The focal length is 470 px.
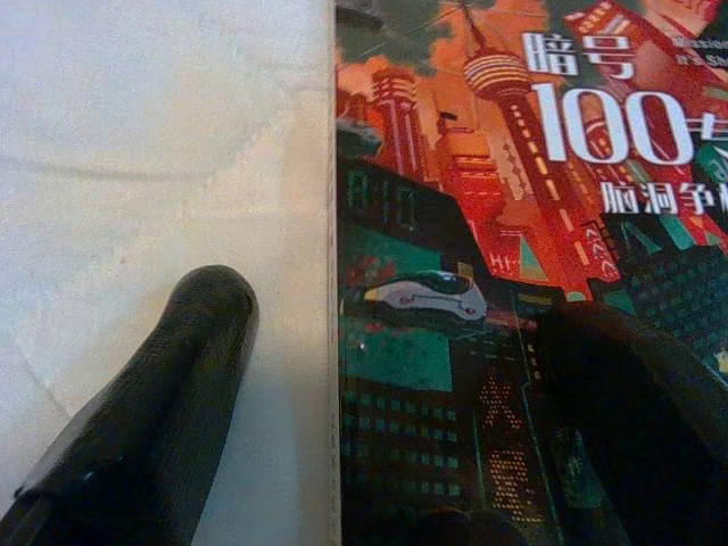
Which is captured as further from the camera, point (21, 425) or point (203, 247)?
point (203, 247)

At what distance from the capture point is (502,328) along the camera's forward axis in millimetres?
101

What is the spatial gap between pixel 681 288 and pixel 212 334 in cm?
10.6

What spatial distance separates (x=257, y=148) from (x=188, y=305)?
0.062 meters

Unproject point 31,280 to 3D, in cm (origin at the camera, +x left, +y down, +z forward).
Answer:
(7.6, 0.1, 10.5)

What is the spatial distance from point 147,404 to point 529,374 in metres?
0.073

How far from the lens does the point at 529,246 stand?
0.111 metres

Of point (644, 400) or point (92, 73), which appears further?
point (92, 73)

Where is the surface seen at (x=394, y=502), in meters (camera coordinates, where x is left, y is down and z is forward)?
(-0.005, 0.041, 0.084)

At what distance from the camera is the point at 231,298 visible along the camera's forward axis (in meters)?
0.090

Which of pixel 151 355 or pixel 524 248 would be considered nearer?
pixel 151 355

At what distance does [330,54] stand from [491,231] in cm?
7.3

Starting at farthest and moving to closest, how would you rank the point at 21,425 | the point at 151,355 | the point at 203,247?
the point at 203,247 → the point at 21,425 → the point at 151,355

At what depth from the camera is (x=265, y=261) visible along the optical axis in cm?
11.4

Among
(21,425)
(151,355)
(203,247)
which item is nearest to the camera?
(151,355)

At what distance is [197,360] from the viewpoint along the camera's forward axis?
70 millimetres

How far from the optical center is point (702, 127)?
0.132 metres

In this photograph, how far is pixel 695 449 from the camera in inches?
2.40

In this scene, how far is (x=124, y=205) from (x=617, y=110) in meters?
0.135

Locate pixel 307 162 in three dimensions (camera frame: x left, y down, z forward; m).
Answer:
(0.017, -0.031, 0.126)

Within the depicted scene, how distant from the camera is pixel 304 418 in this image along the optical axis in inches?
3.85

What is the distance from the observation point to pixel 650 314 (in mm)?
107

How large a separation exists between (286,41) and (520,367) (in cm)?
11.7
